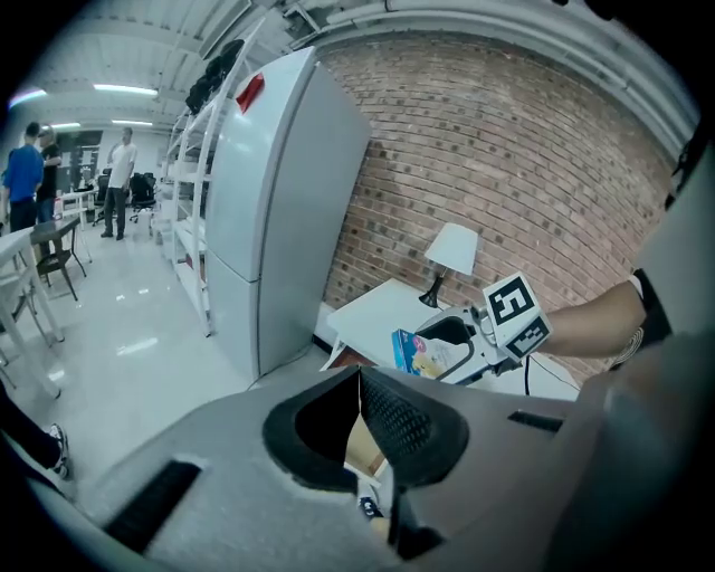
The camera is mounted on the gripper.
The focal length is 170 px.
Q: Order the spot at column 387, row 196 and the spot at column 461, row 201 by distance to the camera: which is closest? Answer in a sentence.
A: Checking the spot at column 387, row 196 against the spot at column 461, row 201, the one with less depth is the spot at column 461, row 201.
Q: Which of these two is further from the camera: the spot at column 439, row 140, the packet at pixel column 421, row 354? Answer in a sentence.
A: Between the spot at column 439, row 140 and the packet at pixel column 421, row 354, the object deeper in the scene is the spot at column 439, row 140.
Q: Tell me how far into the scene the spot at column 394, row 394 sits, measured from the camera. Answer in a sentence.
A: Judging by eye, the spot at column 394, row 394 is 6.4 cm from the camera.
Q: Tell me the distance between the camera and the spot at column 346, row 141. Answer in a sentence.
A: Looking through the camera, the spot at column 346, row 141 is about 63.6 cm away.
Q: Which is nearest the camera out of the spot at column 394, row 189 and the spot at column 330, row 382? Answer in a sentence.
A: From the camera's viewpoint, the closer of the spot at column 394, row 189 and the spot at column 330, row 382 is the spot at column 330, row 382.
